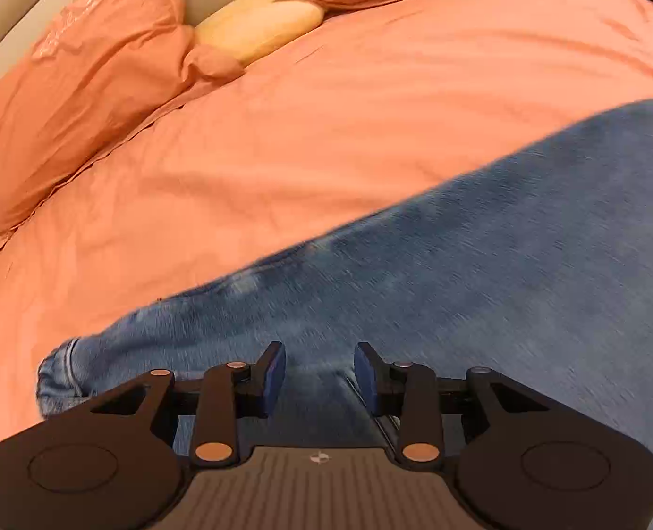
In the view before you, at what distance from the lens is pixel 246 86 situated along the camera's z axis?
0.426m

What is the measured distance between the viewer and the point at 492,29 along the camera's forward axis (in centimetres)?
32.4

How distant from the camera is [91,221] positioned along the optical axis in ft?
1.297

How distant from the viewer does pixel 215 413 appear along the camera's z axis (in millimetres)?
73

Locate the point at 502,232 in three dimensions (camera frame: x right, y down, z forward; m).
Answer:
(0.108, -0.020, 0.195)

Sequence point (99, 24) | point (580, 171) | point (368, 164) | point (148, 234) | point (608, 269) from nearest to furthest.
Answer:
point (608, 269) → point (580, 171) → point (368, 164) → point (148, 234) → point (99, 24)

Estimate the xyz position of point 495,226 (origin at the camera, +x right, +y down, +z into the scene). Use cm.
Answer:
(10.5, -2.4, 19.9)

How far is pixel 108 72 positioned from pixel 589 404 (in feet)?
2.313

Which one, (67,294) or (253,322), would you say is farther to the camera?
(67,294)

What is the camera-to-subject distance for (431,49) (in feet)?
1.098

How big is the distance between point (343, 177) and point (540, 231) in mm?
153

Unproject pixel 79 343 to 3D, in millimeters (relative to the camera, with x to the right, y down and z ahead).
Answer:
(-171, 55, 195)

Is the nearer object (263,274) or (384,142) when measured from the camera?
(263,274)

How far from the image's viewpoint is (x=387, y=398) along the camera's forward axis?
9.3cm

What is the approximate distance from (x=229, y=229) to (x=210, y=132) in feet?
0.574

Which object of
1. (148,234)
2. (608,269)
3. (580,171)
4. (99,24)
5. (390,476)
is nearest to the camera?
(390,476)

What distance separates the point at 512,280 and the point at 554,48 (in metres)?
0.307

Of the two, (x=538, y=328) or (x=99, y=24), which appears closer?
(x=538, y=328)

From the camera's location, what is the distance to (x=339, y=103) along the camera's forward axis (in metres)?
0.328

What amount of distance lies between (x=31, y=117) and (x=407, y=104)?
67.4 centimetres

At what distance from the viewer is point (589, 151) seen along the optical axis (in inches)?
7.66

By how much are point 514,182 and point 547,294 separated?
80mm

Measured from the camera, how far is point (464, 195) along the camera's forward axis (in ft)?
0.693
